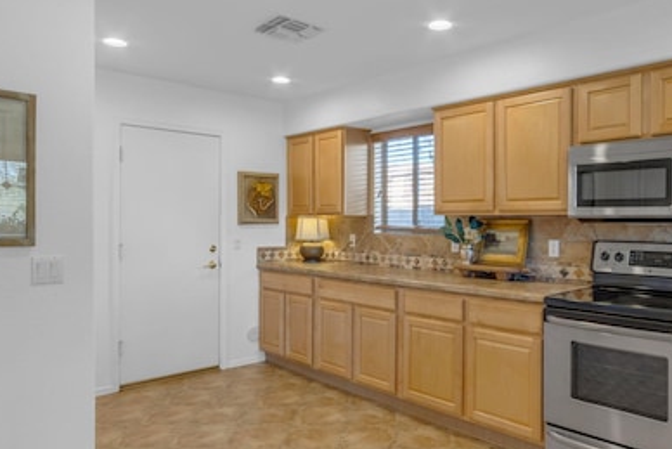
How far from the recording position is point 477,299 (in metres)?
3.07

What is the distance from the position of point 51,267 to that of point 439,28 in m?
2.37

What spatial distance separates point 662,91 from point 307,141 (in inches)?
120

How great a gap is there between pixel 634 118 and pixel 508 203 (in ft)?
2.84

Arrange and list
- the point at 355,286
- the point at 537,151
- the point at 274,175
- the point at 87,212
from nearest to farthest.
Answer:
the point at 87,212
the point at 537,151
the point at 355,286
the point at 274,175

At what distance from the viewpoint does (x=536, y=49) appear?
3.13 meters

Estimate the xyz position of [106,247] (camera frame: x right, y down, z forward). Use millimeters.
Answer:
(-1718, 180, 4254)

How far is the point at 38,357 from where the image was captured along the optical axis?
2300 millimetres

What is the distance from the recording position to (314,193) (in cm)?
486

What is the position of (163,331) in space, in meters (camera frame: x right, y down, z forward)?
(-1.39, 0.89, 4.50)

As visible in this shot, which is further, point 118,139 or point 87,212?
point 118,139

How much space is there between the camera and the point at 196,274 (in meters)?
4.68

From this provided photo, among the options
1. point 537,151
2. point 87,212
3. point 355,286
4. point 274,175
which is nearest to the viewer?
point 87,212

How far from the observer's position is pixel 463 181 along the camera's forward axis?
11.6ft

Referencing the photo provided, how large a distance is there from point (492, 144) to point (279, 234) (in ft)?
8.08

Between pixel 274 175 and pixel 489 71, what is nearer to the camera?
pixel 489 71

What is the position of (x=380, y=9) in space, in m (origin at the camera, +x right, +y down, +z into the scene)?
(0.25, -1.15, 2.94)

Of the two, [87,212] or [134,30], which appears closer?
[87,212]

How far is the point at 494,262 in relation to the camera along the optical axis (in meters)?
3.58

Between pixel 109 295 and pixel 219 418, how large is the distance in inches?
53.3

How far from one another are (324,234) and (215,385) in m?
1.62

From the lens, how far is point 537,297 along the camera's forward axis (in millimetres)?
2731

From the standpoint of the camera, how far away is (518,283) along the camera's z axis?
3.25 meters
